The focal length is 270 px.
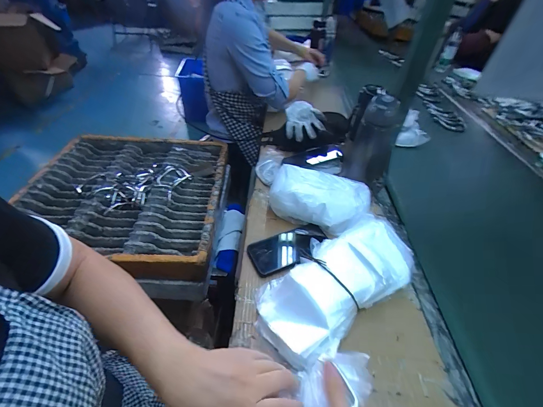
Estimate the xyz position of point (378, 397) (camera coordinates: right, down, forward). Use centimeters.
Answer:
(15.0, 27.1, 37.6)

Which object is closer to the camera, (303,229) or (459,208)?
(303,229)

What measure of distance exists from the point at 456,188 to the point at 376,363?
1.018m

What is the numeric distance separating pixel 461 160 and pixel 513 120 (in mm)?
234

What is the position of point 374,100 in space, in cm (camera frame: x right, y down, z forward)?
(21.3, -21.3, 55.8)

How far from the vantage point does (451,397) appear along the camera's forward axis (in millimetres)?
379

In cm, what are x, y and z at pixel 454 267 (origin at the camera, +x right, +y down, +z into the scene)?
(92.0, 32.2, 135.4)

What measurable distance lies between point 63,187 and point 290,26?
2060 mm

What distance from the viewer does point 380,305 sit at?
0.471 metres

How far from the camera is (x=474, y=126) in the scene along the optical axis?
98.7 cm

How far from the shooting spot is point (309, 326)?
39.7cm

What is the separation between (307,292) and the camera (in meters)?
0.427

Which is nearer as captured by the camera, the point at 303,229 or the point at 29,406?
the point at 29,406

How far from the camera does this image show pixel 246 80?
932mm

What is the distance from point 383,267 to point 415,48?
454 mm

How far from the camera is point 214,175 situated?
90.8 cm

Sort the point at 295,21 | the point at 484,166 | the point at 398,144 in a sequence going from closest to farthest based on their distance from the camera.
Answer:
the point at 398,144 → the point at 484,166 → the point at 295,21

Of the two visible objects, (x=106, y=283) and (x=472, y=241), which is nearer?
(x=106, y=283)

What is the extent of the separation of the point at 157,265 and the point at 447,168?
112.6 cm

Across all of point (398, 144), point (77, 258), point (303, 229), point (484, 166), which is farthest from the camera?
point (484, 166)

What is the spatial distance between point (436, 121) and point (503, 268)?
767 millimetres

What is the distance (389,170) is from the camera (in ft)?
3.834

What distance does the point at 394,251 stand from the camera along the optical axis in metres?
0.488
